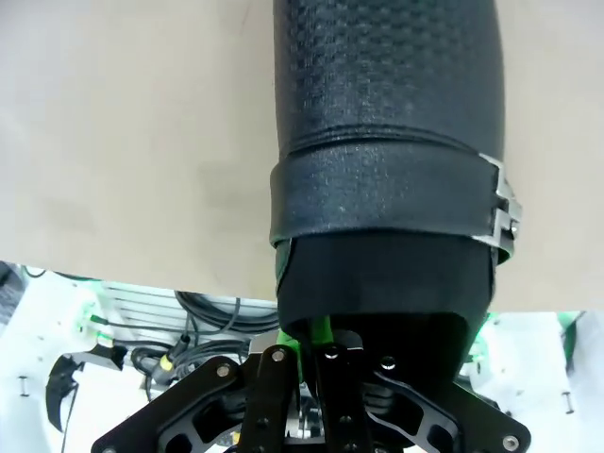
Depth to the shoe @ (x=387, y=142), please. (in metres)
Roughly 0.087 m.
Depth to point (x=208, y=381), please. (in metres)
Roughly 0.094 m.
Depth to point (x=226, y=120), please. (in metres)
Roughly 0.163 m.
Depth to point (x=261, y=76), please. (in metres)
Roughly 0.147 m.
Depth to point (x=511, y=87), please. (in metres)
Roughly 0.132 m.
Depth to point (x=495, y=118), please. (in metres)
Roughly 0.095 m.
